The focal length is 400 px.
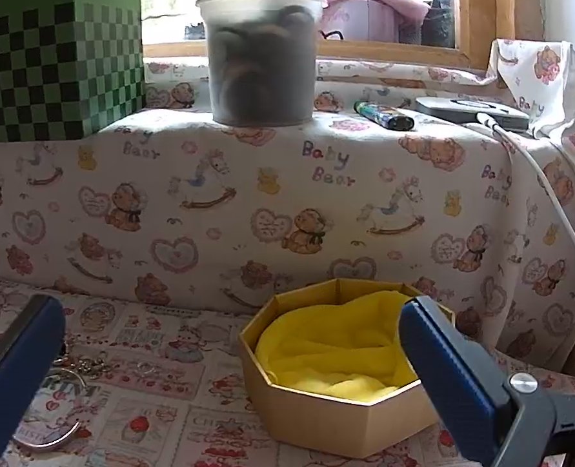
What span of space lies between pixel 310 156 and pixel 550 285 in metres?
0.247

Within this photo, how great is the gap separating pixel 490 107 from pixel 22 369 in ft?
1.120

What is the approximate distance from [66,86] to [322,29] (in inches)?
11.80

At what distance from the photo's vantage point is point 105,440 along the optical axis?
17.6cm

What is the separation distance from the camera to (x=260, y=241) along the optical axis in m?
0.278

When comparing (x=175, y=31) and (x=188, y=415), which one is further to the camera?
(x=175, y=31)

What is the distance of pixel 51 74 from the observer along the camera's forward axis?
0.671ft

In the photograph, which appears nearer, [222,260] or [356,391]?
[356,391]

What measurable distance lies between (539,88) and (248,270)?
0.977 feet

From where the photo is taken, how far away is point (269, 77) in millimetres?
249

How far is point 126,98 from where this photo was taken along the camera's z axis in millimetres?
291

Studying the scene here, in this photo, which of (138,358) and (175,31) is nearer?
(138,358)

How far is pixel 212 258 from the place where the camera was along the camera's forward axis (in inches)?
11.14

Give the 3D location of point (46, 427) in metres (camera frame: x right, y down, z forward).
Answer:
(-0.129, 0.116, 0.174)

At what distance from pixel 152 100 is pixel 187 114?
0.080 m

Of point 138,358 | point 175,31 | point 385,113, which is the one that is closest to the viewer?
point 138,358

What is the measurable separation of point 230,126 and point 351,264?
13.0 centimetres

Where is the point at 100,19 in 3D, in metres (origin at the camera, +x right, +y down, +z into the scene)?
(-0.128, -0.149, 0.224)

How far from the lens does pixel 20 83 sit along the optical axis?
0.205 m

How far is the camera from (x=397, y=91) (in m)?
0.334

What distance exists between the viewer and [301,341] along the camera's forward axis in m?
0.239

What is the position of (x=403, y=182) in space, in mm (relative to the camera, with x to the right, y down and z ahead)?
(77, -32, 252)

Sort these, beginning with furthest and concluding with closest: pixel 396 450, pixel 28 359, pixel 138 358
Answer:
pixel 138 358 > pixel 396 450 > pixel 28 359
